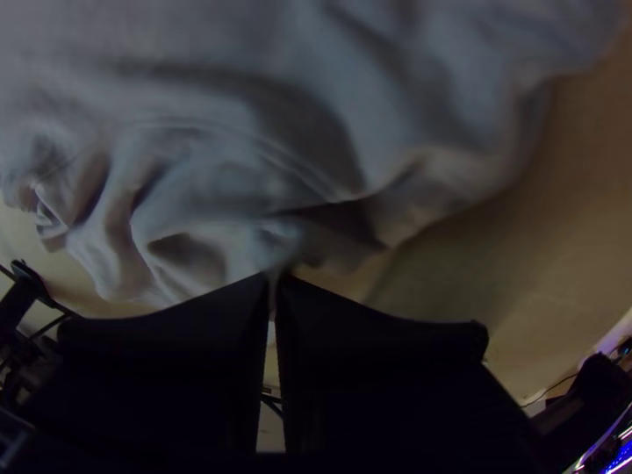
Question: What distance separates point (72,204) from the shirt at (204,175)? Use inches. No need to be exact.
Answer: 3 inches

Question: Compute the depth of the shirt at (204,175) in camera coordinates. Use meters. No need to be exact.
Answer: 0.10 meters

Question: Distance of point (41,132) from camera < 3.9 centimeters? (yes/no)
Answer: no

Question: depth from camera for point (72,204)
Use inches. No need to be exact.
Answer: 4 inches

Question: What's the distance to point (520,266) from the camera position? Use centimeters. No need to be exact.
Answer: 14 centimeters

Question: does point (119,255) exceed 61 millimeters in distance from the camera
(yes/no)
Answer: yes

